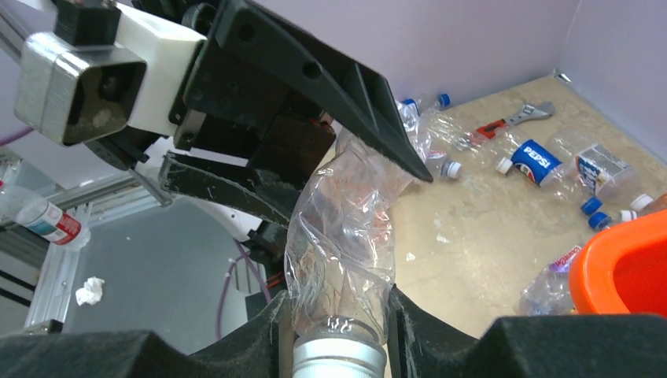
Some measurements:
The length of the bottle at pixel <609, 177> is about 18.5cm.
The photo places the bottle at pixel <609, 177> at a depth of 57.3cm.
